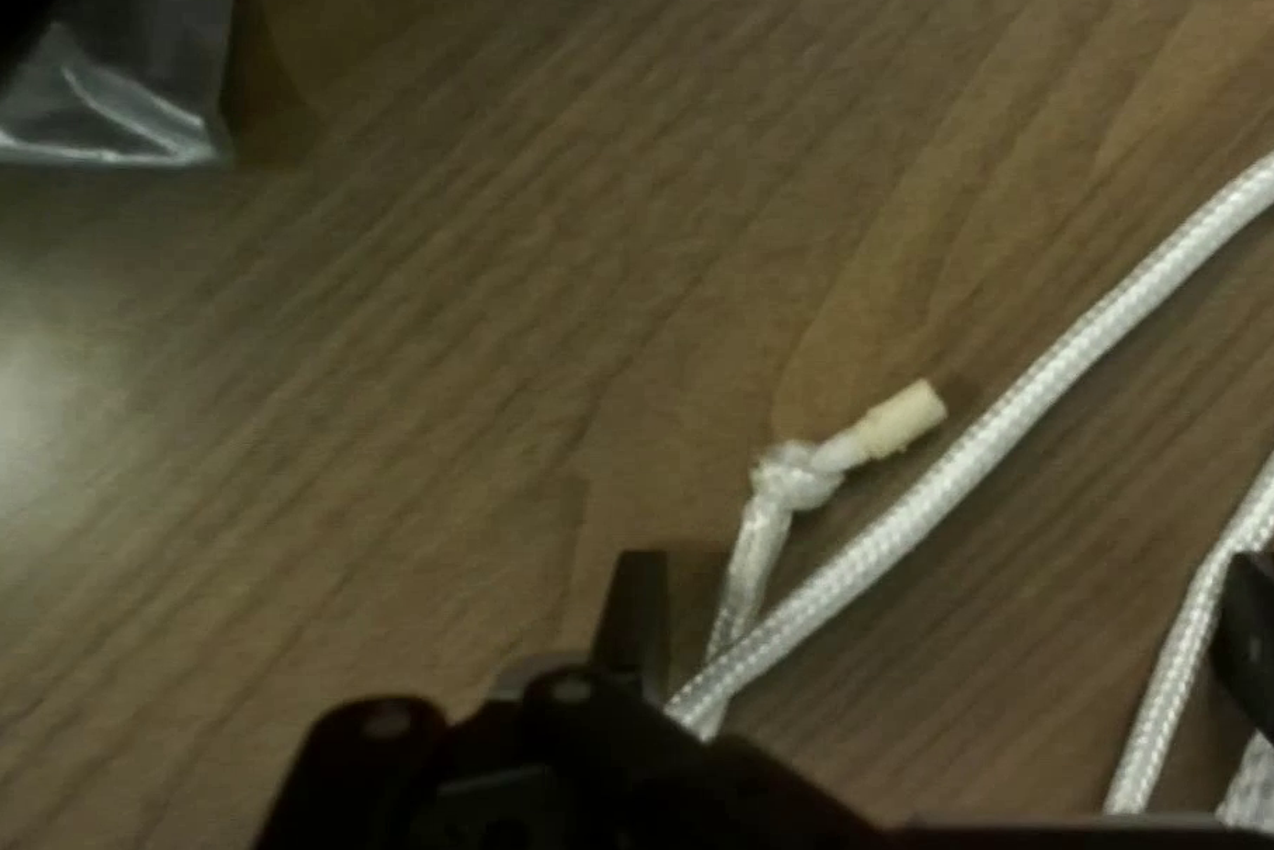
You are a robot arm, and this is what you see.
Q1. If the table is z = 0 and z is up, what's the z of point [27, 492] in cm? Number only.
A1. 0.0

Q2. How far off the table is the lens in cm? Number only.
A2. 15.6

